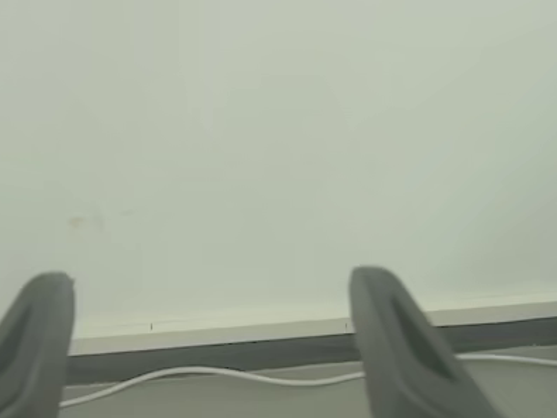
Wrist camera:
What depth would a depth sensor at the camera report for the spot at pixel (x=497, y=21)? Tell me briefly.
Answer: The spot at pixel (x=497, y=21) has a depth from the camera of 24 inches.
What depth would a depth sensor at the camera report for the spot at pixel (x=543, y=103)? Tell me briefly.
Answer: The spot at pixel (x=543, y=103) has a depth from the camera of 26 inches.
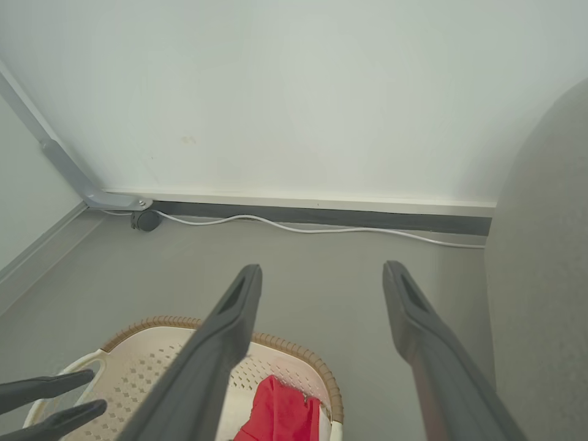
What depth would a depth sensor at the camera report for the spot at pixel (x=30, y=251)? Tell me briefly.
Answer: The spot at pixel (x=30, y=251) has a depth from the camera of 29 inches.
What depth would a depth sensor at the camera report for the spot at pixel (x=4, y=244)? Tell me briefly.
Answer: The spot at pixel (x=4, y=244) has a depth from the camera of 28 inches.
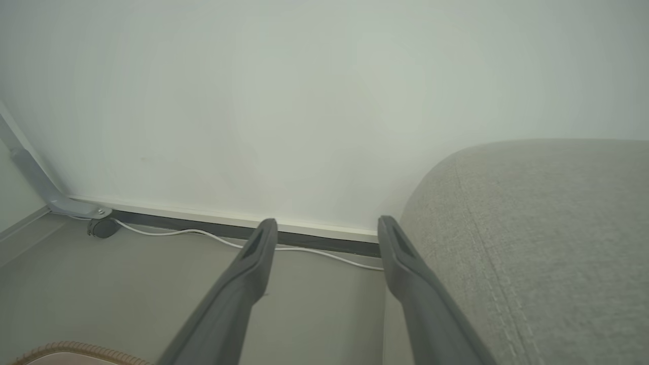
What depth would a depth sensor at the camera report for the spot at pixel (x=282, y=38)? Tell me briefly.
Answer: The spot at pixel (x=282, y=38) has a depth from the camera of 14 inches.
What depth would a depth sensor at the camera report for the spot at pixel (x=404, y=114)? Tell me briefly.
Answer: The spot at pixel (x=404, y=114) has a depth from the camera of 15 inches.
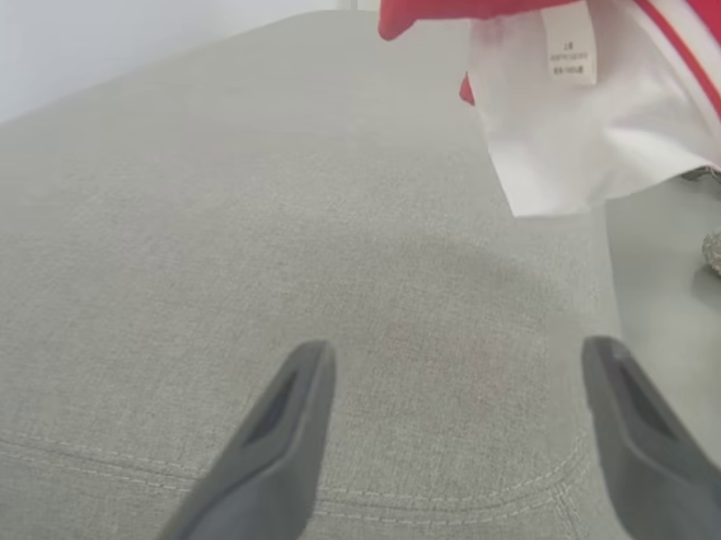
What depth would a depth sensor at the camera report for the spot at pixel (x=380, y=244)? Tell me briefly.
Answer: The spot at pixel (x=380, y=244) has a depth from the camera of 14 inches.
What depth would a depth sensor at the camera report for the spot at pixel (x=495, y=28)? Tell me briefly.
Answer: The spot at pixel (x=495, y=28) has a depth from the camera of 10 inches.
